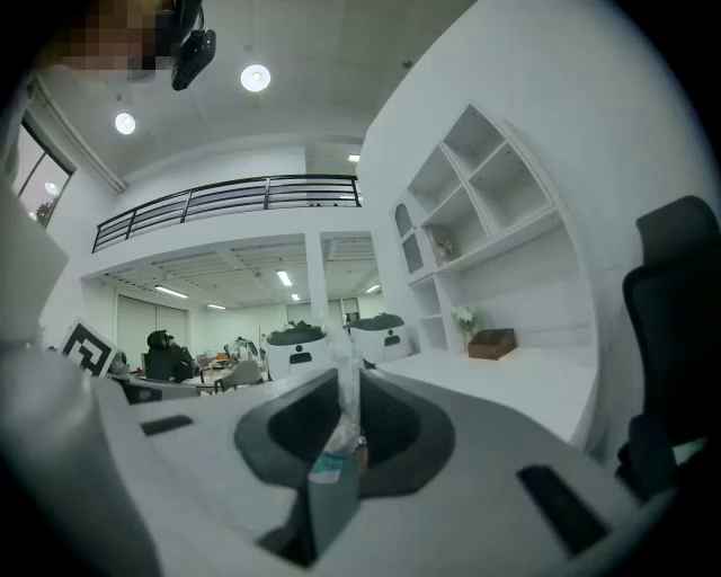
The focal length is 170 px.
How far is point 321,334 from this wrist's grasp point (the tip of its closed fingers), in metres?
1.31

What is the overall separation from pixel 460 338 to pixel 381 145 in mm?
2262

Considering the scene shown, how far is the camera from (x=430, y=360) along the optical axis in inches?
35.77

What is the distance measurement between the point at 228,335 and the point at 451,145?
6537mm

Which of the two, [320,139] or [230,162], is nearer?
[230,162]

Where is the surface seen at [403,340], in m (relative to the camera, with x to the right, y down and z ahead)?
(0.469, 0.491, 1.489)

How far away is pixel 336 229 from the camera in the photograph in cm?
237.2

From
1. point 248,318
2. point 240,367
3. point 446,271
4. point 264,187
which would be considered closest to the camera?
point 446,271

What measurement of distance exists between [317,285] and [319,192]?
1.69 meters

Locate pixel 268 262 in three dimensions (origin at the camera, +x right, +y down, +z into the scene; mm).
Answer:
(-1777, -540, 3366)

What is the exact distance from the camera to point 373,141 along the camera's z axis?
1911 millimetres

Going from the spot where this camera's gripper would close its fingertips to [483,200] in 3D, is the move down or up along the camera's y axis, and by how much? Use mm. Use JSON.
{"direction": "up", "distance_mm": 454}

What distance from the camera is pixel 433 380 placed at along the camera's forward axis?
630mm

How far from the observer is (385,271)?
6.972 feet

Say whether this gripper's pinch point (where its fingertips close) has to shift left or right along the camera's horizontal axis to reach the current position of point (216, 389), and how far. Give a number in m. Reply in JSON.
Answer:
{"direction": "left", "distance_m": 1.368}

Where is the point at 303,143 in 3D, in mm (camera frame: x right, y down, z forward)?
(-1080, -3168, 3009)

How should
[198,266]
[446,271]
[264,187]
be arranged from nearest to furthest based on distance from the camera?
1. [446,271]
2. [264,187]
3. [198,266]

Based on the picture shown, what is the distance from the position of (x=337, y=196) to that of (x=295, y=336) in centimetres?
247.8

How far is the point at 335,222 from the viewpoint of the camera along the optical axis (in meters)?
2.39

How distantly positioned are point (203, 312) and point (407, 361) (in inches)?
254.62

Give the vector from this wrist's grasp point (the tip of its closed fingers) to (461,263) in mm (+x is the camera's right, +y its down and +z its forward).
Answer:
(585, -183, 705)

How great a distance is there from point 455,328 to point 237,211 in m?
3.14

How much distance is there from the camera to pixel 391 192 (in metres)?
1.72

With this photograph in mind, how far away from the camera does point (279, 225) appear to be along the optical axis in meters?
2.17

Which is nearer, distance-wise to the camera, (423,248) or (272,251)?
(423,248)

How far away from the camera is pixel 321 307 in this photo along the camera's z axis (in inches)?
82.88

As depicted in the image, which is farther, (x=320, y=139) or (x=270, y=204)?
(x=320, y=139)
